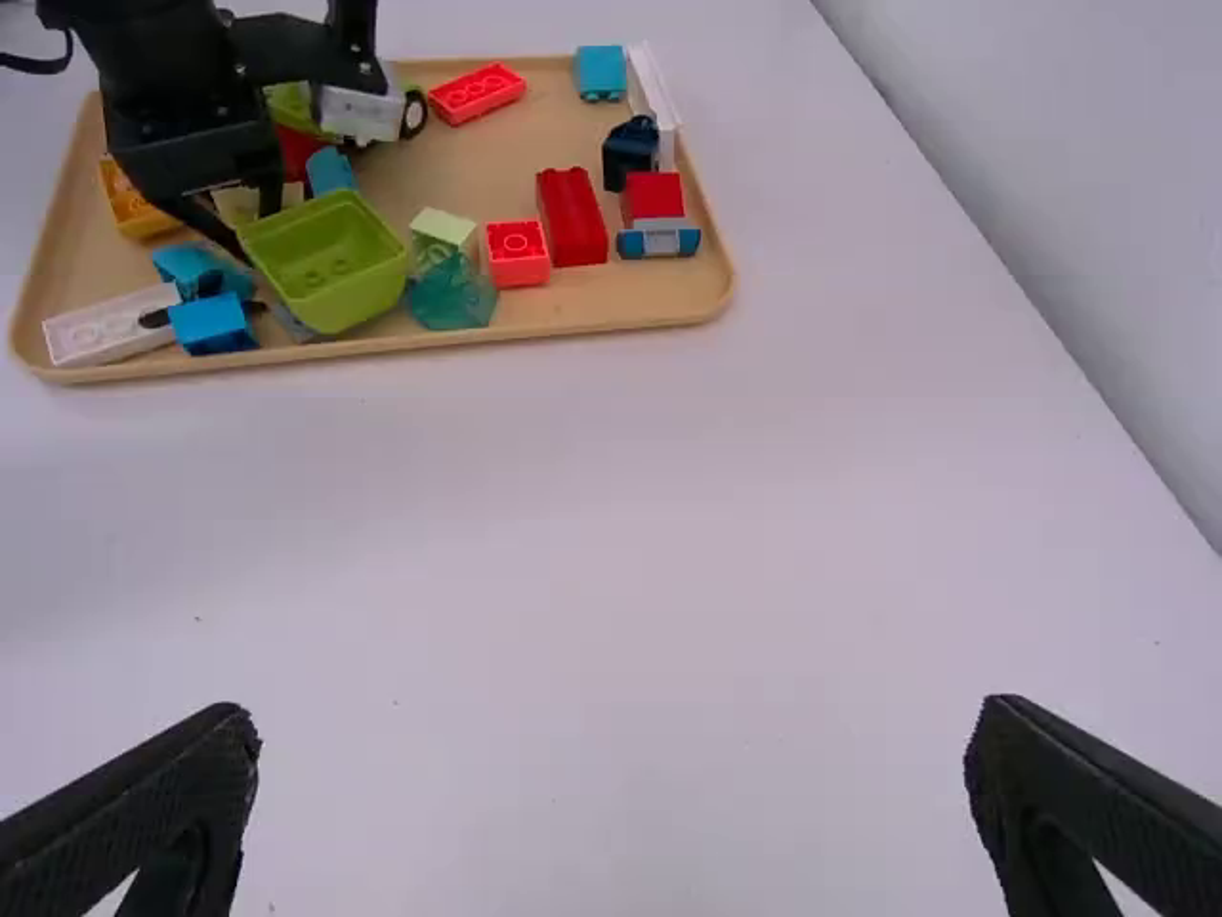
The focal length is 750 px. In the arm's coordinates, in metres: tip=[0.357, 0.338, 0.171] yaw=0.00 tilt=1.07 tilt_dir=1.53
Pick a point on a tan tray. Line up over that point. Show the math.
Tan tray: pixel (678, 304)
Where the gripper would land: (574, 903)
Offset right in the image ≈ 0.050 m
Offset up in the image ≈ 0.296 m
Image right, in the arm's axes = (cos(yaw), sin(yaw)) = (cos(0.00), sin(0.00)) = (1.000, 0.000)
Image up, in the arm's axes = (-sin(yaw), cos(yaw)) = (0.000, 1.000)
Move = offset right × image right + offset up × image up = 0.050 × (1.000, 0.000) + 0.296 × (0.000, 1.000) = (0.050, 0.296) m
New position = tip + move = (0.357, 0.338) + (0.050, 0.296) = (0.407, 0.634) m
Length of the move = √(0.050² + 0.296²) = 0.300 m
Lined up to begin with (within 0.02 m)? 0.300 ≥ 0.02, so no
